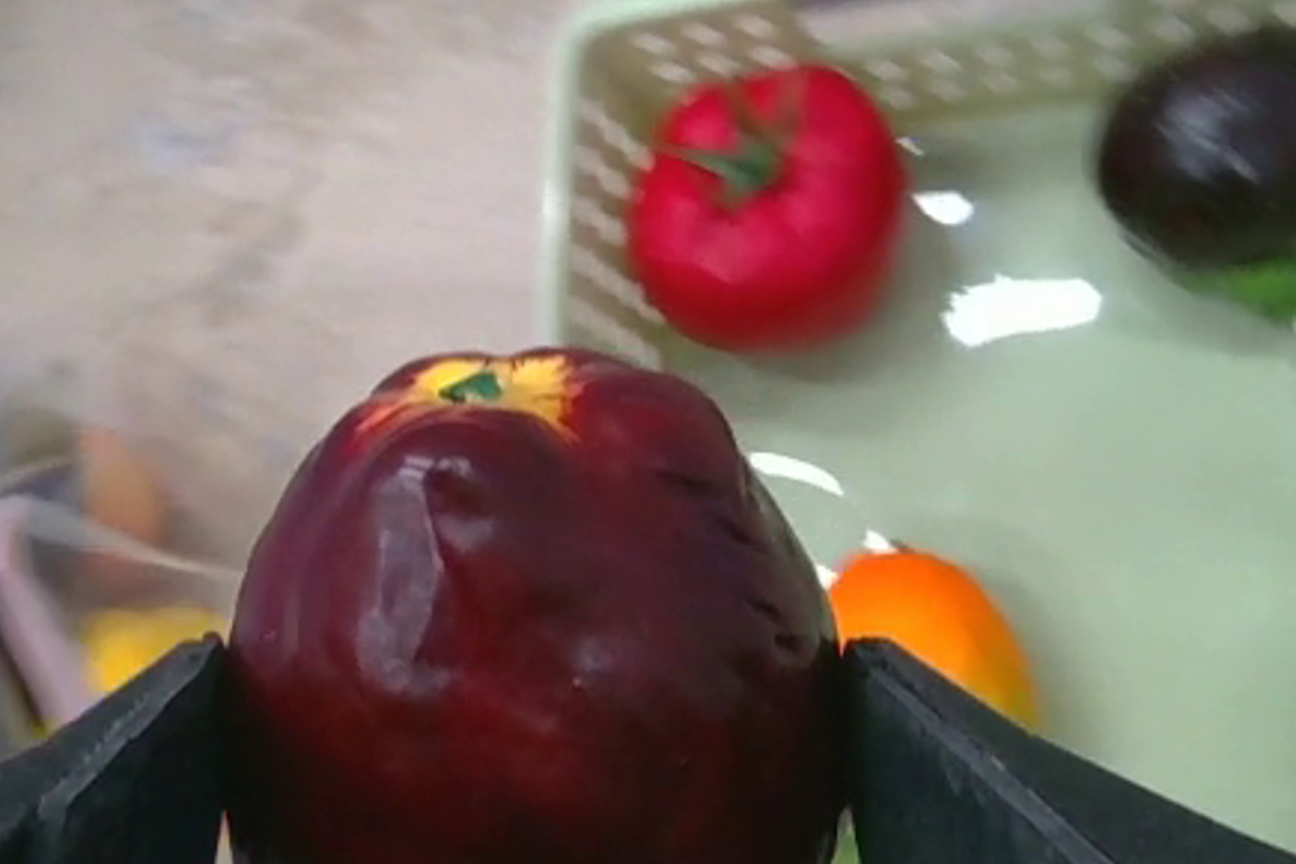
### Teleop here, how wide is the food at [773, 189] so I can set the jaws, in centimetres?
Roughly 7.4cm.

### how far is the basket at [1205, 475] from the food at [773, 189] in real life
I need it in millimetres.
I'd say 139mm.

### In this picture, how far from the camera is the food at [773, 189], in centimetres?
Roughly 34.3cm from the viewpoint.

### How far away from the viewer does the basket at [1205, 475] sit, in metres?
Somewhere near 0.346m.

